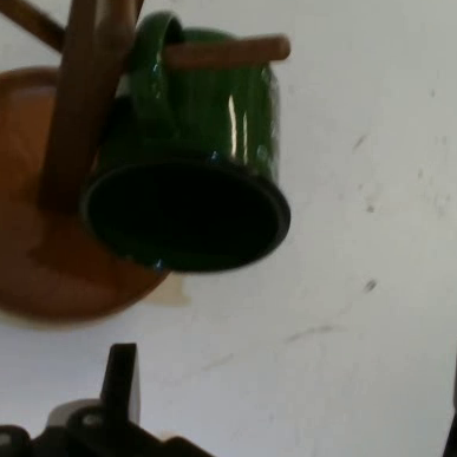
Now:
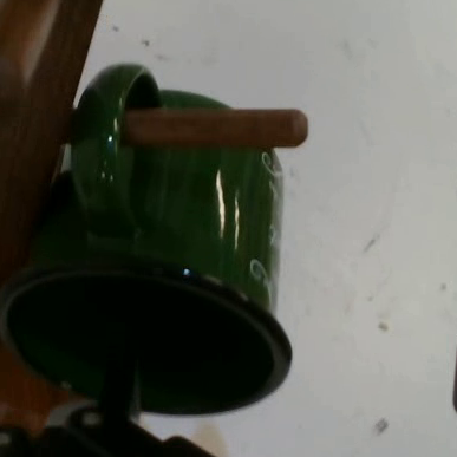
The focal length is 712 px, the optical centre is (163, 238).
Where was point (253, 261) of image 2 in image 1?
[259, 147]
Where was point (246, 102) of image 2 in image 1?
[249, 28]
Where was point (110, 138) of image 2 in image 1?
[155, 67]
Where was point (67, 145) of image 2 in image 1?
[124, 75]
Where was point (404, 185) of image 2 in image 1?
[386, 93]
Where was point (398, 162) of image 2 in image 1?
[380, 73]
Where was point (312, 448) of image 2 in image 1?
[317, 302]
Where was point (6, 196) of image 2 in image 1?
[81, 117]
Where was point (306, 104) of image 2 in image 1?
[300, 30]
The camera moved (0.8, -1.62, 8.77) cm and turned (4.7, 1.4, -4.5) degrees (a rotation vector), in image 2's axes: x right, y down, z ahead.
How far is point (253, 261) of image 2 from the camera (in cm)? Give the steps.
In image 1: (259, 147)
Lens distortion: small
Without the rotation = (259, 147) rotated by (-4.7, -1.4, 4.5) degrees = (245, 213)
Shift in y = 213 - 261 = -48 px
Pixels from centre = 213 - 238 = -25 px
Depth = (focal length * move down - pixels from centre * move ahead) / shift = (712 * (-1.62) - (-25) * 8.77) / (-48) = (-1153.44 - (-219.25)) / (-48) = -934.19 / (-48) = 19.5 cm
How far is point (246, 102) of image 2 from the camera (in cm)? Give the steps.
In image 1: (249, 28)
Lens distortion: small
Without the rotation = (249, 28) rotated by (-4.7, -1.4, 4.5) degrees = (243, 97)
Shift in y = 97 - 102 = -5 px, too small to triangulate
Depth by eye: about 39.8 cm
